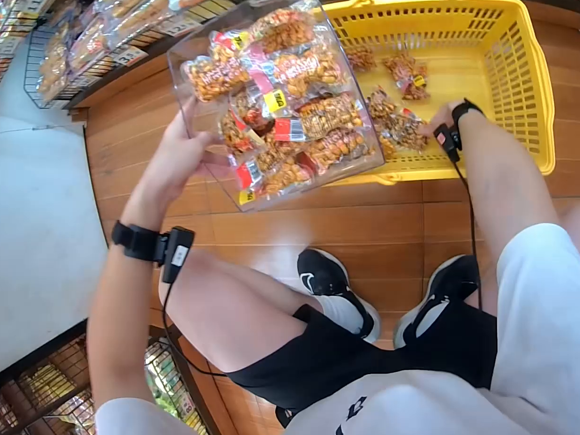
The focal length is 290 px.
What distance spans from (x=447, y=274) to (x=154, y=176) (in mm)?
668

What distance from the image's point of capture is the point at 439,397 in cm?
18.9

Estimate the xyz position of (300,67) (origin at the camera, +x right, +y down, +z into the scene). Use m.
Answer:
(0.011, -0.180, 0.315)

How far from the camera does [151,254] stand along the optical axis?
308 millimetres

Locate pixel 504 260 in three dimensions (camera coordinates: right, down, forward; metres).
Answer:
(0.186, 0.038, 0.201)

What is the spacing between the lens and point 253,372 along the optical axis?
1.450 ft

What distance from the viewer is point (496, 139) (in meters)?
0.264

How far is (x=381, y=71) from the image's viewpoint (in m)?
0.605

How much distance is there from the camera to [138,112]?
0.966 m

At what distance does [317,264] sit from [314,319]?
0.268m

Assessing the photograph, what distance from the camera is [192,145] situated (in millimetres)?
324

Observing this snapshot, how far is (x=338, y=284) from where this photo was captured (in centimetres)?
69.9

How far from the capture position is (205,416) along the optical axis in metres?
1.070

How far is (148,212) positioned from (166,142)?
8.6 centimetres

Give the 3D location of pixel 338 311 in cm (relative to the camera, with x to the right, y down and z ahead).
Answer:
(10.7, 21.1, 62.1)

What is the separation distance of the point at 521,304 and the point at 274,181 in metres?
0.326

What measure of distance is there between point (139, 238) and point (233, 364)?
0.825 feet
